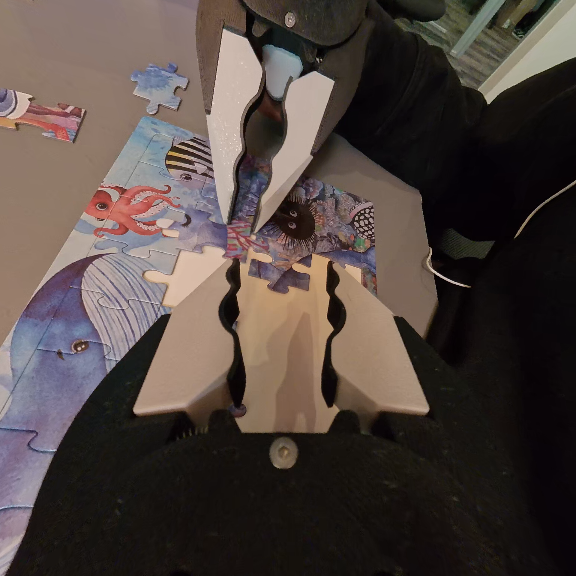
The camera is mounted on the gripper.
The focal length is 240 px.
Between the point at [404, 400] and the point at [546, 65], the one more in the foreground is the point at [404, 400].
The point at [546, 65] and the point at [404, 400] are three hundred four centimetres apart.
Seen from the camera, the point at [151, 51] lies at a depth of twenty-two centimetres.
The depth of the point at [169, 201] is seventeen centimetres.
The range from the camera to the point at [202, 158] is twenty centimetres.
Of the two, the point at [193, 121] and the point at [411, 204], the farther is the point at [411, 204].
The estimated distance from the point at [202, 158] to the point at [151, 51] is thirteen centimetres.
